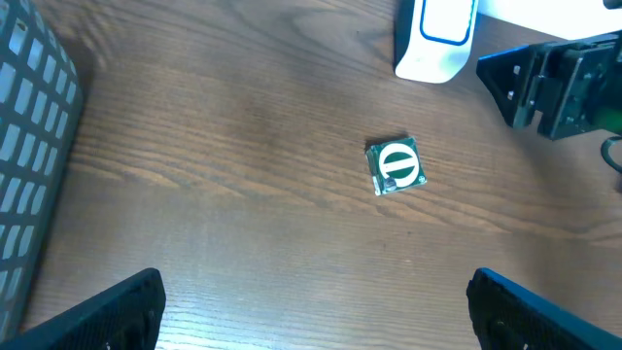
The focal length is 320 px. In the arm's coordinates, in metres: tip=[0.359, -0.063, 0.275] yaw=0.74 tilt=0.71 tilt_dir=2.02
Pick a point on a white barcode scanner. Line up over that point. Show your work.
White barcode scanner: pixel (434, 23)
Where the gripper would land: (252, 256)
Gap right in the picture ≈ 0.208 m
Gap up in the picture ≈ 0.290 m
Picture right, in the arm's axes = (cos(yaw), sin(yaw)) = (cos(0.74), sin(0.74)) = (0.738, 0.674)
Picture up, in the arm's axes = (-sin(yaw), cos(yaw)) = (-0.674, 0.738)
Move = gap right × picture right + gap up × picture up = 0.208 × (0.738, 0.674) + 0.290 × (-0.674, 0.738) = (-0.042, 0.354) m
New position = tip + move = (0.359, -0.063) + (-0.042, 0.354) = (0.317, 0.291) m
Distance to move = √((-0.042)² + 0.354²) = 0.356 m
Already lined up (within 0.02 m)? 0.356 ≥ 0.02, so no
